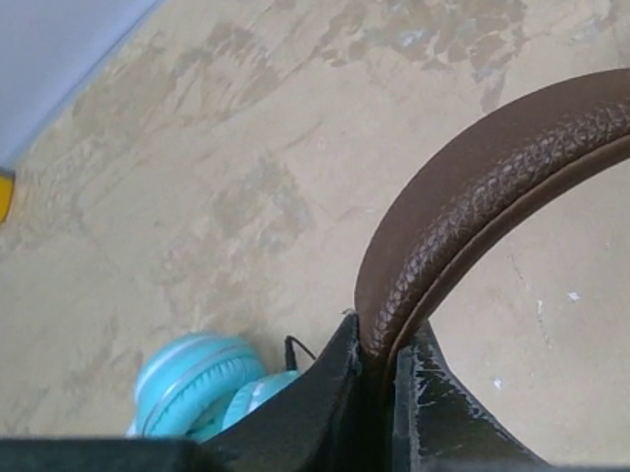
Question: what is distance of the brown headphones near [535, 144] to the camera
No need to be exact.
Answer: I'd estimate 11 cm.

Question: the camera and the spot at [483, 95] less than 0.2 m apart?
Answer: no

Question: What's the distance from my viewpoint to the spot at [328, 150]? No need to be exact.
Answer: Roughly 51 cm.

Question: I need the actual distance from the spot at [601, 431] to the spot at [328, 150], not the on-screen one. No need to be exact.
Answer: Somewhere around 28 cm.

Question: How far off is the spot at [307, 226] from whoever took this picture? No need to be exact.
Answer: The spot at [307, 226] sits about 50 cm away.

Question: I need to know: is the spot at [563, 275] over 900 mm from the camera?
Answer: no

